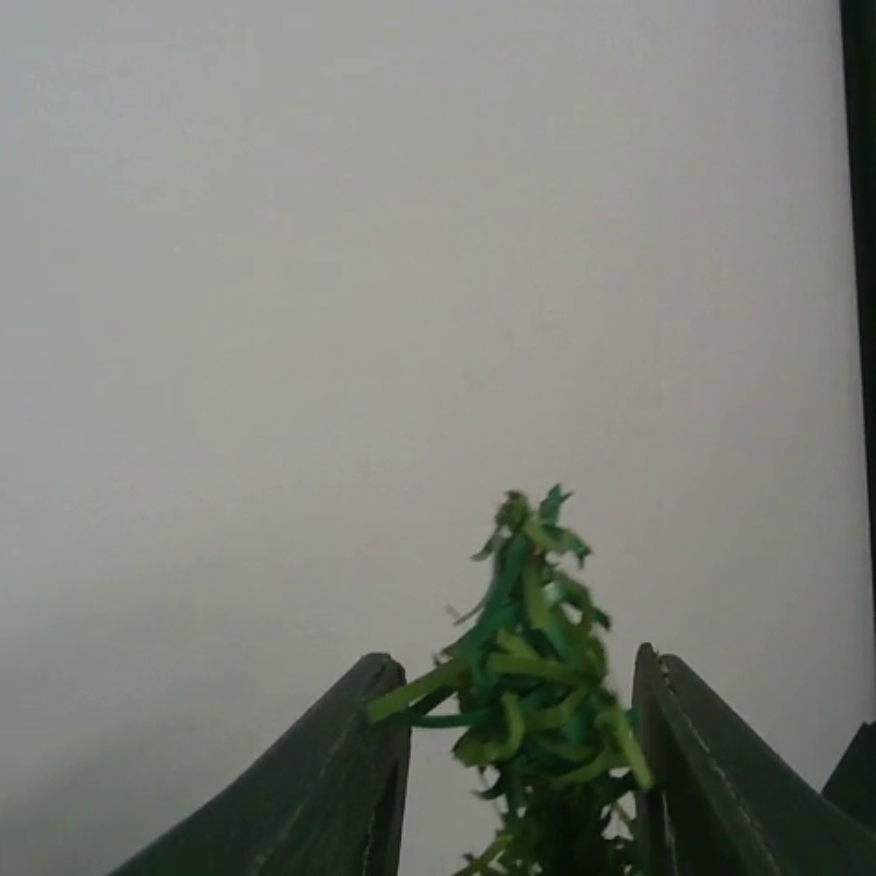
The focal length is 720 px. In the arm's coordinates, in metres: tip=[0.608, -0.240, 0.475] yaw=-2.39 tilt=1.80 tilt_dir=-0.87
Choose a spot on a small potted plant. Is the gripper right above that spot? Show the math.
Small potted plant: at (550, 740)
Where the gripper would land: (523, 690)
Gap right in the image ≈ 0.003 m
Gap up in the image ≈ -0.008 m
Image right, in the arm's axes = (cos(yaw), sin(yaw)) = (cos(-2.39), sin(-2.39)) = (-0.731, -0.683)
Image up, in the arm's axes = (-sin(yaw), cos(yaw)) = (0.683, -0.731)
Move = gap right × image right + gap up × image up = 0.003 × (-0.731, -0.683) + (-0.008) × (0.683, -0.731) = (-0.008, 0.004) m
Target = tip + move = (0.608, -0.240) + (-0.008, 0.004) = (0.600, -0.236) m
Length of the move = √((-0.008)² + 0.004²) = 0.009 m
Lined up (within 0.02 m)? 0.009 < 0.02, so yes
